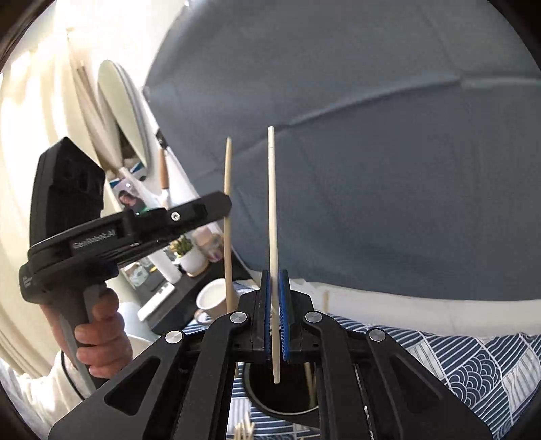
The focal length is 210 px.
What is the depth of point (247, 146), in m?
0.31
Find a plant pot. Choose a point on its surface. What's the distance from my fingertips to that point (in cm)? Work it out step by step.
Where the fingertips would meet: pixel (271, 282), depth ≈ 12.9 cm
Plant pot: pixel (191, 257), depth ≈ 57.3 cm
Forward = object depth - fingertip depth = 57.3 - 12.9 = 44.4 cm
Right of the fingertips ≈ -23.0 cm
Down from the fingertips ≈ 5.8 cm
Distance = sqrt(forward^2 + right^2 + down^2) = sqrt(44.4^2 + (-23.0)^2 + 5.8^2) = 50.3 cm
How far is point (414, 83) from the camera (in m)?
0.12
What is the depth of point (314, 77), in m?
0.18
